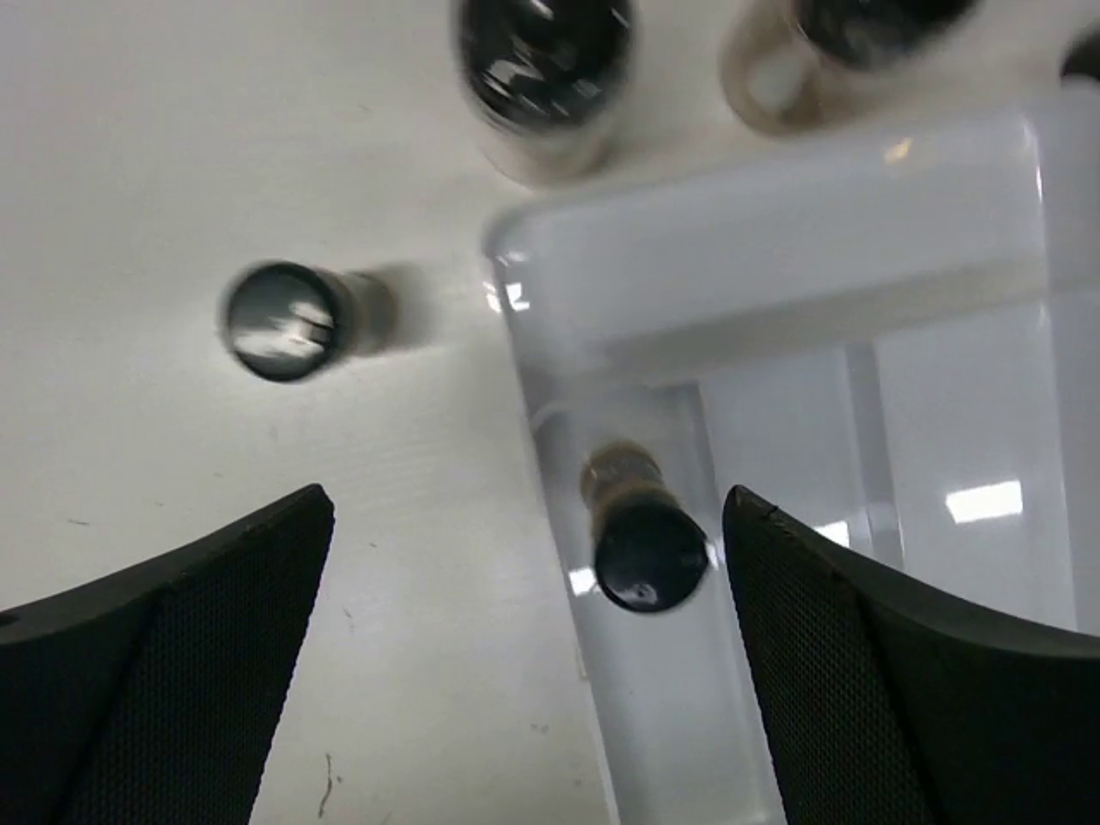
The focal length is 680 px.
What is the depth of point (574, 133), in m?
0.223
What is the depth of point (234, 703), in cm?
10.4
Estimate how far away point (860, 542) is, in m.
0.348
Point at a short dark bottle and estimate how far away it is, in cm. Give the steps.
Pixel: (650, 549)
Opposite edges: (594, 559), (676, 502)
Size in pixels = √((676 - 594)² + (559 - 502)²) = 100 px
True size ≈ 3.6 cm
Distance from the camera = focal length × true size / size in pixels = 680 × 3.6 / 100 = 24.5 cm
